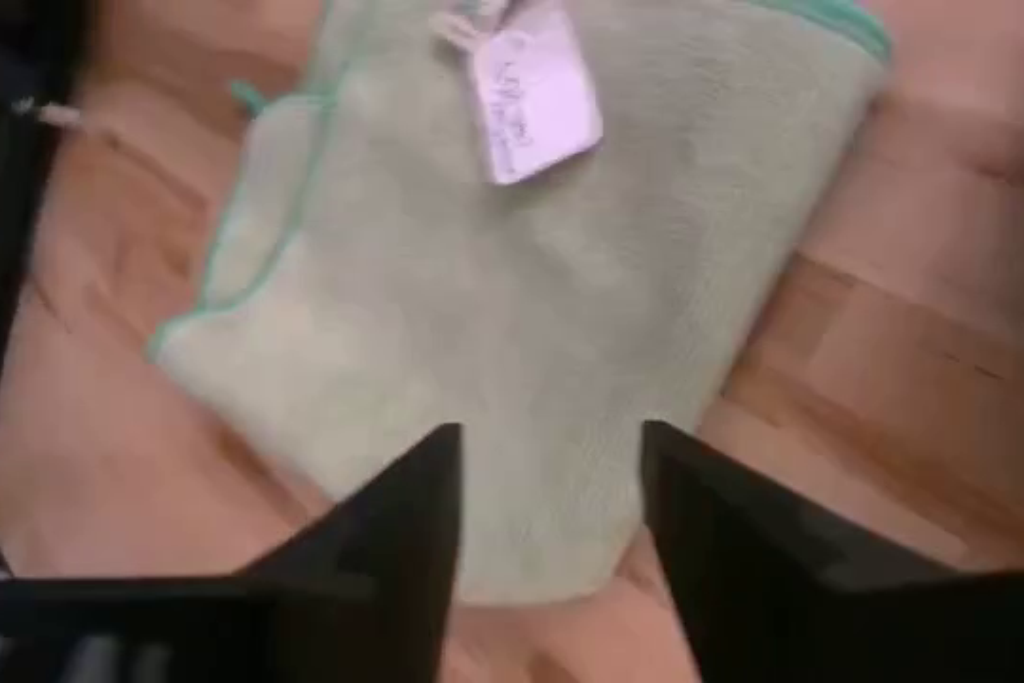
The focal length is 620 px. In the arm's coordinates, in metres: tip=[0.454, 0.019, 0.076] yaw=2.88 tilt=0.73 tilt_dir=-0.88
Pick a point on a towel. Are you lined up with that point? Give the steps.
Towel: pixel (528, 285)
Going straight down, the gripper lands at: (704, 416)
Gap right in the picture ≈ -0.057 m
Gap up in the picture ≈ 0.042 m
Picture right, in the arm's axes = (cos(yaw), sin(yaw)) = (cos(2.88), sin(2.88)) = (-0.966, 0.259)
Picture up, in the arm's axes = (-sin(yaw), cos(yaw)) = (-0.259, -0.966)
Move = gap right × picture right + gap up × picture up = -0.057 × (-0.966, 0.259) + 0.042 × (-0.259, -0.966) = (0.044, -0.055) m
New position = tip + move = (0.454, 0.019) + (0.044, -0.055) = (0.498, -0.036) m
Length of the move = √(0.044² + (-0.055)²) = 0.070 m
Lined up (within 0.02 m)? 0.070 ≥ 0.02, so no
